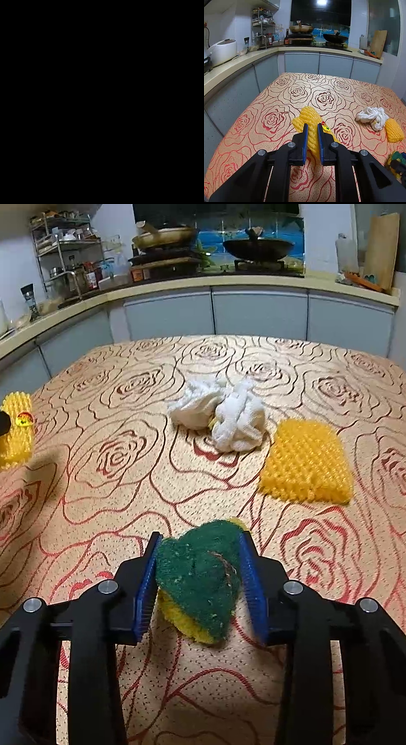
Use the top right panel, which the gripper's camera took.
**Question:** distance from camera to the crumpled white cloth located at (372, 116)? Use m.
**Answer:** 0.184 m

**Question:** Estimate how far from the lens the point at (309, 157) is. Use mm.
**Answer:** 155 mm

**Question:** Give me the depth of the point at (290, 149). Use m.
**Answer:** 0.071 m

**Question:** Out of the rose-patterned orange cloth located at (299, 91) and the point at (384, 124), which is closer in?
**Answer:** the point at (384, 124)

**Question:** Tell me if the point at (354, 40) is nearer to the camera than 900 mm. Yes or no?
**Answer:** no

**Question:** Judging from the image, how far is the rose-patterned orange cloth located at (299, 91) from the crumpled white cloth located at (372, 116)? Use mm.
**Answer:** 247 mm

